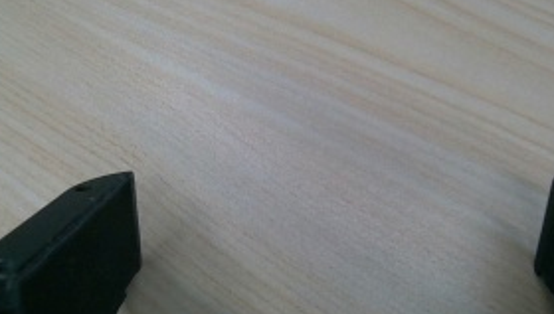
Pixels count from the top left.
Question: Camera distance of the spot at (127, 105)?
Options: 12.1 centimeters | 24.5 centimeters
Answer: 12.1 centimeters

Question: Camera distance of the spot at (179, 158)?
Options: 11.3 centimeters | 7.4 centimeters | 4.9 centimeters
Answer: 11.3 centimeters

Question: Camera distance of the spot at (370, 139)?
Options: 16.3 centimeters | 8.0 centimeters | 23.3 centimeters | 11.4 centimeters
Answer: 11.4 centimeters

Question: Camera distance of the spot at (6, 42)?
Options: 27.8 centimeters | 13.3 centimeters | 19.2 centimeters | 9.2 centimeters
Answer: 13.3 centimeters

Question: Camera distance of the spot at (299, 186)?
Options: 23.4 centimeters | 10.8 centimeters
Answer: 10.8 centimeters

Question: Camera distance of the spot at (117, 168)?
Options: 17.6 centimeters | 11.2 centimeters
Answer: 11.2 centimeters

